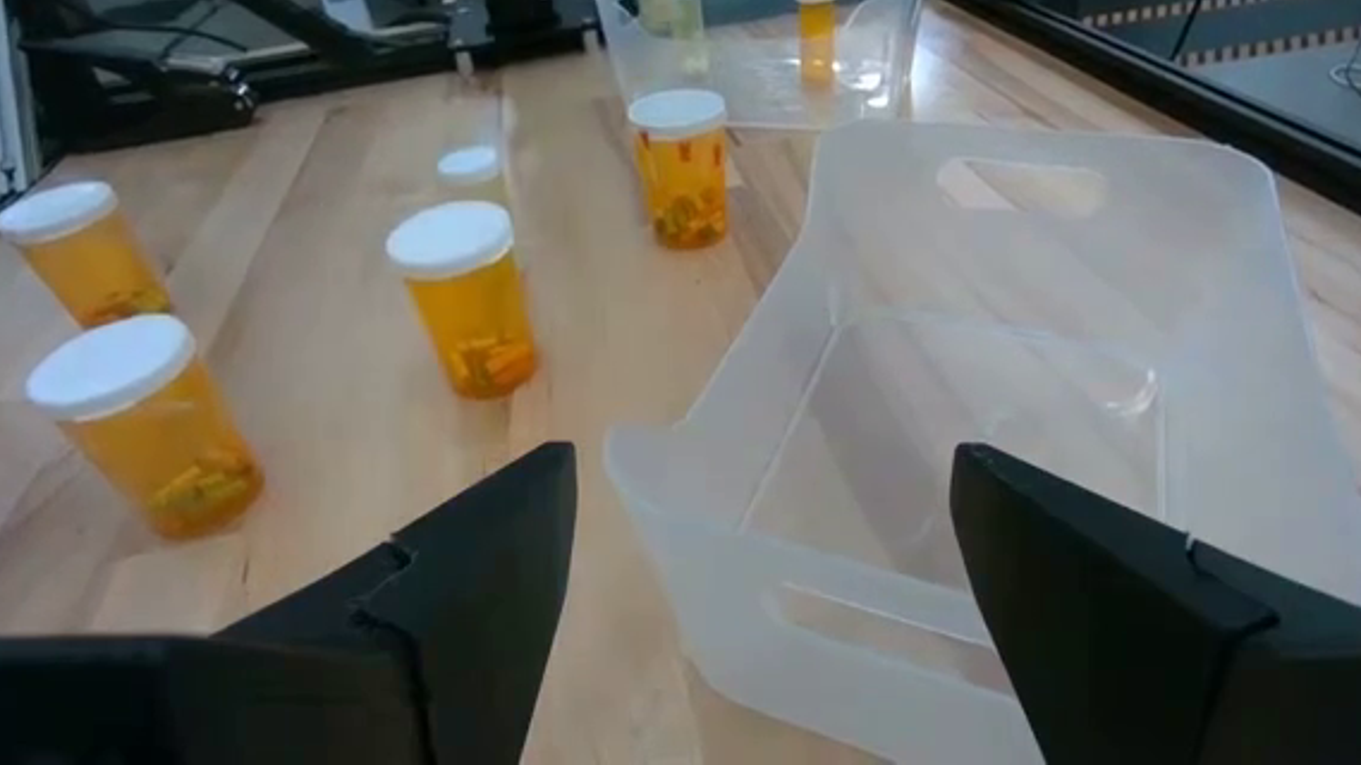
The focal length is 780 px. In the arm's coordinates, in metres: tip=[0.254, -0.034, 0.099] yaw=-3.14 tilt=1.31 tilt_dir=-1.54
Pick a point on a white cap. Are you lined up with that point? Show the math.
White cap: at (118, 362)
Spot straight below the gripper: below the image
Offset right in the image ≈ -0.192 m
Offset up in the image ≈ 0.107 m
Image right, in the arm's axes = (cos(yaw), sin(yaw)) = (cos(-3.14), sin(-3.14)) = (-1.000, -0.002)
Image up, in the arm's axes = (-sin(yaw), cos(yaw)) = (0.002, -1.000)
Move = offset right × image right + offset up × image up = -0.192 × (-1.000, -0.002) + 0.107 × (0.002, -1.000) = (0.192, -0.107) m
New position = tip + move = (0.254, -0.034) + (0.192, -0.107) = (0.446, -0.141) m
Length of the move = √(0.192² + (-0.107)²) = 0.220 m
Lined up (within 0.02 m)? 0.220 ≥ 0.02, so no
